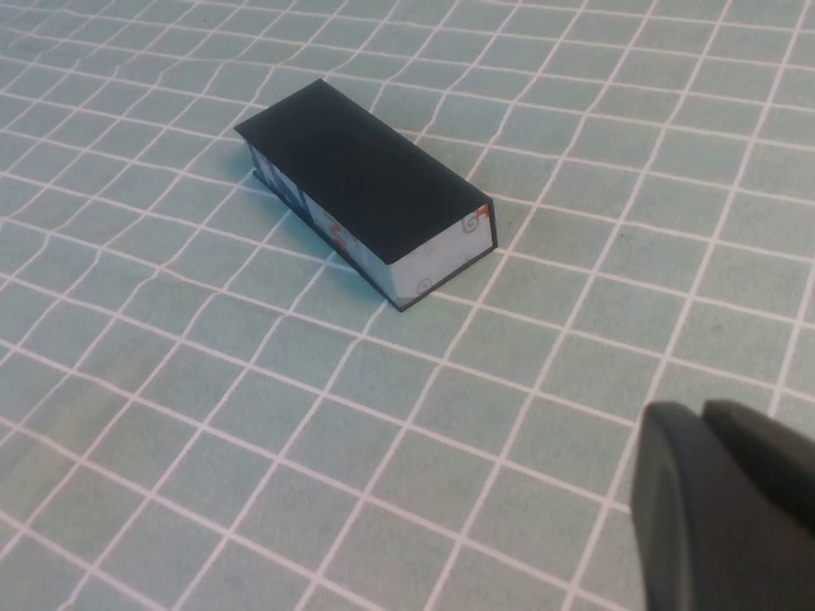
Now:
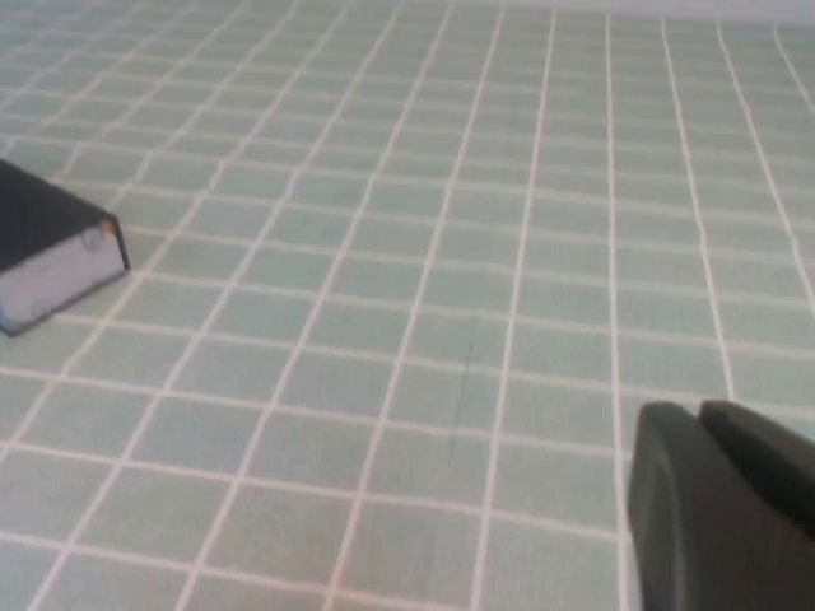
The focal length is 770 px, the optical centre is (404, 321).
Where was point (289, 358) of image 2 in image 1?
[657, 370]
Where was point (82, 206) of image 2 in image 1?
[461, 189]
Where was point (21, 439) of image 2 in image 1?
[414, 421]
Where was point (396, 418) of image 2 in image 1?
hidden
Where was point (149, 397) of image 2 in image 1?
[521, 396]
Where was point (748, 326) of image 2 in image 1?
out of view
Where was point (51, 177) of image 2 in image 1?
[418, 133]
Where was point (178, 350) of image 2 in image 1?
[546, 346]
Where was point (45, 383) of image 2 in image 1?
[431, 367]
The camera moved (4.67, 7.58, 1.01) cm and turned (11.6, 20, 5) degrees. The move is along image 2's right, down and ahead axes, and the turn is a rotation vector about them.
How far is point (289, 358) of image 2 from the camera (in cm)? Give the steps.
In image 1: (657, 370)
Lens distortion: small
With the camera's turn undone = (657, 370) rotated by (-11.6, -20, -5) degrees = (392, 515)
Disparity in y = 515 - 358 = 157 px
Pixels from centre = 515 - 321 = 194 px
Depth = (focal length * move down - pixels from centre * move ahead) / disparity = (770 * 7.58 - 194 * 1.01) / 157 = (5836.6 - 195.94) / 157 = 5640.66 / 157 = 35.9 cm
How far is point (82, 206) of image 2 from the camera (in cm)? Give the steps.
In image 1: (461, 189)
Lens distortion: small
With the camera's turn undone = (461, 189) rotated by (-11.6, -20, -5) degrees = (182, 353)
Disparity in y = 353 - 206 = 147 px
Pixels from centre = 353 - 321 = 32 px
Depth = (focal length * move down - pixels from centre * move ahead) / disparity = (770 * 7.58 - 32 * 1.01) / 147 = (5836.6 - 32.32) / 147 = 5804.28 / 147 = 39.5 cm
